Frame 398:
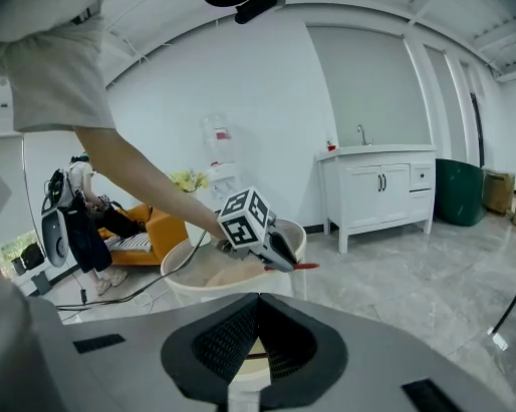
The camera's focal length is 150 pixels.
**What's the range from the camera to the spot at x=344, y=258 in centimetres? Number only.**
101.8

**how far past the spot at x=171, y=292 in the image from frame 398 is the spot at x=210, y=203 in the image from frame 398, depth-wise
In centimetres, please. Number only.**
36.5

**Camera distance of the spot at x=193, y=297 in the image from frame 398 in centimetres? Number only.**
35.0

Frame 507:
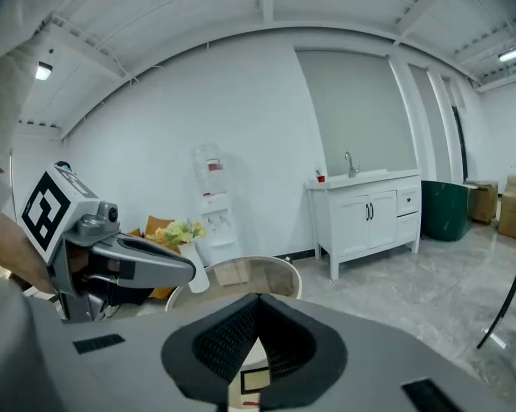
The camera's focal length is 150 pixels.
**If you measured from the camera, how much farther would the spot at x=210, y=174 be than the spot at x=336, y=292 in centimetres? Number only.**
33.8

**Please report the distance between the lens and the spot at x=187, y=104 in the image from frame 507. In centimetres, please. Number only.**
146.1

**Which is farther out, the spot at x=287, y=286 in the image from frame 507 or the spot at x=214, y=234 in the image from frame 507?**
spot at x=214, y=234 in the image from frame 507

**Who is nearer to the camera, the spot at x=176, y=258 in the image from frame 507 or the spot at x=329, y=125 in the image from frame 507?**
spot at x=176, y=258 in the image from frame 507

